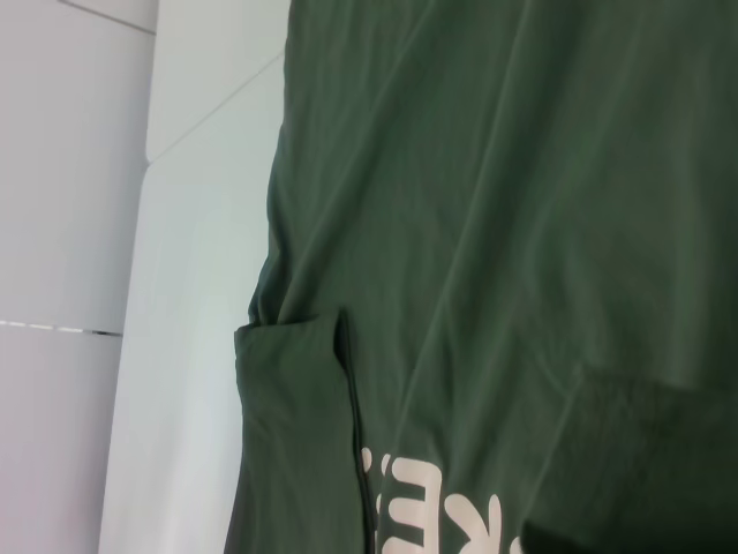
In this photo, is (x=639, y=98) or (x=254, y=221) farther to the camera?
(x=254, y=221)

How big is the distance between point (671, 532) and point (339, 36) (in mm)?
381

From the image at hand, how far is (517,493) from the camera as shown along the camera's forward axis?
0.972ft

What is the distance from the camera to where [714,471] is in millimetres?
227

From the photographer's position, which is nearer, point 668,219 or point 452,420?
point 668,219

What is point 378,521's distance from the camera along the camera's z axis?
0.360 m

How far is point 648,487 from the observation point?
24.2cm

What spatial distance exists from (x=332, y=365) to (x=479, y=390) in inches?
5.02

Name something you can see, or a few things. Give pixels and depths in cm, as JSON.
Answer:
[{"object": "shirt", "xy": [519, 207], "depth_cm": 31.2}]

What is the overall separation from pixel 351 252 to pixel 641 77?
20.8cm

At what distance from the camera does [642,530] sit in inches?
9.60

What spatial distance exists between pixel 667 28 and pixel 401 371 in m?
0.200

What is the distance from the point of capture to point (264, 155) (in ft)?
1.882

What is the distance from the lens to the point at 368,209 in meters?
0.422

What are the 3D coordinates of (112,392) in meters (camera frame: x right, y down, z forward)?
(-0.333, 0.142, 0.890)

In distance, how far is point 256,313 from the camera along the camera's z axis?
1.640 ft

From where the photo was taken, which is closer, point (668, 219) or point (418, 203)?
point (668, 219)

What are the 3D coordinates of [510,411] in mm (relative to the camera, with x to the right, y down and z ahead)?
(58, 57, 302)
